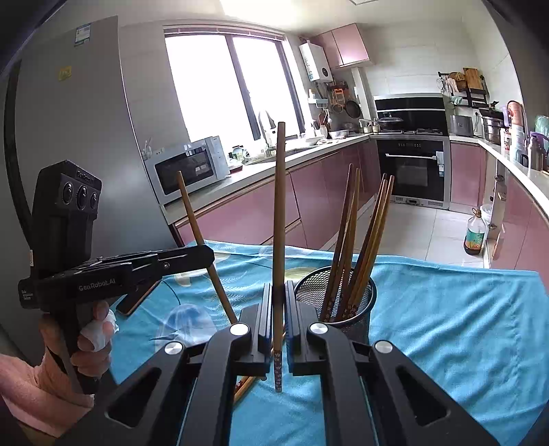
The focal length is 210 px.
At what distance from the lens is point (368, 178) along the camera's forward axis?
6.676 ft

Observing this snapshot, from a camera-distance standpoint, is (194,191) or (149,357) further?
(194,191)

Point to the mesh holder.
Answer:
[359,332]

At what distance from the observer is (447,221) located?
1.51 metres

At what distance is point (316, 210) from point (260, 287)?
114.3 centimetres

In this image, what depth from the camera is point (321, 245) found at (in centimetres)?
156.3

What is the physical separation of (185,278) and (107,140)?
0.52 metres

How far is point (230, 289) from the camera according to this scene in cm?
39.5

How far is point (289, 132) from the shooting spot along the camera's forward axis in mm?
2142

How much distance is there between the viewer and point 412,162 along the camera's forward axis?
1729mm

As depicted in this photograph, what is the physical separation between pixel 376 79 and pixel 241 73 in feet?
5.47

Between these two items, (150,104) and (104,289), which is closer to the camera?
(104,289)

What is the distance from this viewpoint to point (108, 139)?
456 mm

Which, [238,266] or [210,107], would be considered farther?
[210,107]

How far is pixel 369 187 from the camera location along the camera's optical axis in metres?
2.09

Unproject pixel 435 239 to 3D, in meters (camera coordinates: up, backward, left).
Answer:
(-0.013, -1.376, -1.319)

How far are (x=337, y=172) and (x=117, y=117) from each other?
150.1 centimetres

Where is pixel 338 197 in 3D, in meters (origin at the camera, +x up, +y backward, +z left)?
(0.328, -1.632, -0.506)
